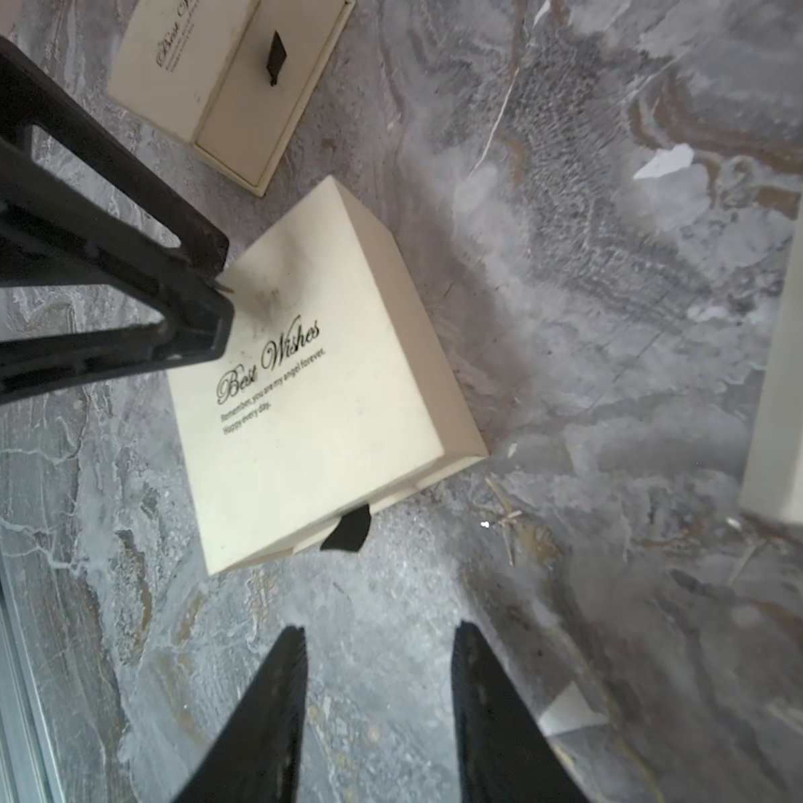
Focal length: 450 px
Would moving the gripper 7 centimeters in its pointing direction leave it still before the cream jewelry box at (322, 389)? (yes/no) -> no
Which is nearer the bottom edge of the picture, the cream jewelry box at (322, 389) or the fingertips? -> the fingertips
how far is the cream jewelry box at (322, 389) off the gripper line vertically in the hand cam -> up 3.8 centimeters
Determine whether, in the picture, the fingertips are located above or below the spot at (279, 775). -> above
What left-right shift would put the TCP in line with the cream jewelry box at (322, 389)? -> left 1.7 centimeters
